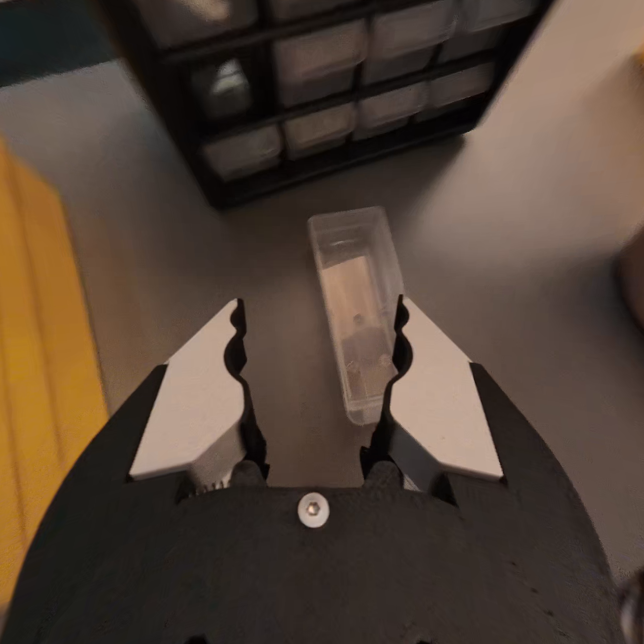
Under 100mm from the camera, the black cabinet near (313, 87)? Nope
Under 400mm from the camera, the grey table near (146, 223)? Yep
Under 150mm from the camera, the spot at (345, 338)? Nope
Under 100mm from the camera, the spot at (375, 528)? Yep
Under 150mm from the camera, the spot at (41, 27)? Nope
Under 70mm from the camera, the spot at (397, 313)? Nope
